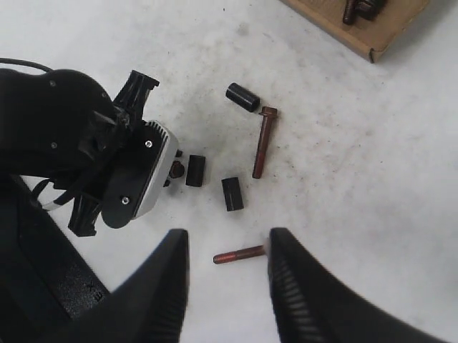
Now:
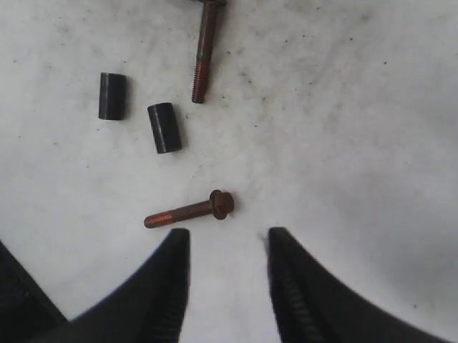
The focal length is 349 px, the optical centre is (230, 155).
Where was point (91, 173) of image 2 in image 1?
[174, 222]
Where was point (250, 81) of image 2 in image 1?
[292, 166]
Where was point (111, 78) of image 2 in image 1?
[195, 158]
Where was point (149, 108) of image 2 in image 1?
[223, 180]
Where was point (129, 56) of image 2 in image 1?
[208, 144]
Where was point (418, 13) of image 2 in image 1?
[401, 134]
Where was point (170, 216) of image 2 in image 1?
[232, 255]
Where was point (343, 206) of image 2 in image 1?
[356, 254]
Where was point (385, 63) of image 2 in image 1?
[381, 162]
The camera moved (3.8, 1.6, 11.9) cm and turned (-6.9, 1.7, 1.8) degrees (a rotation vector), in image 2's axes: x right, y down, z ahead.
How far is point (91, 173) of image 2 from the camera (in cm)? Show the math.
In image 1: (174, 222)
Lens distortion: small
Without the rotation = (174, 222) rotated by (6.9, -1.7, -1.8) degrees = (166, 181)
Parallax in x = 166 - 91 = 75 px
Pixels from centre = 166 - 230 = -64 px
Depth = (focal length * move right - pixels from centre * move ahead) / parallax = (349 * 3.8 - (-64) * 11.9) / 75 = (1326.2 - (-761.6)) / 75 = 2087.8 / 75 = 27.8 cm
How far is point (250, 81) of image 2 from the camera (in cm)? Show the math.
In image 1: (292, 166)
Lens distortion: small
Without the rotation = (292, 166) rotated by (6.9, -1.7, -1.8) degrees = (281, 122)
Parallax in y = 122 - 81 = 41 px
Pixels from centre = 122 - 155 = -33 px
Depth = (focal length * move down - pixels from centre * move ahead) / parallax = (349 * 1.6 - (-33) * 11.9) / 41 = (558.4 - (-392.7)) / 41 = 951.1 / 41 = 23.2 cm
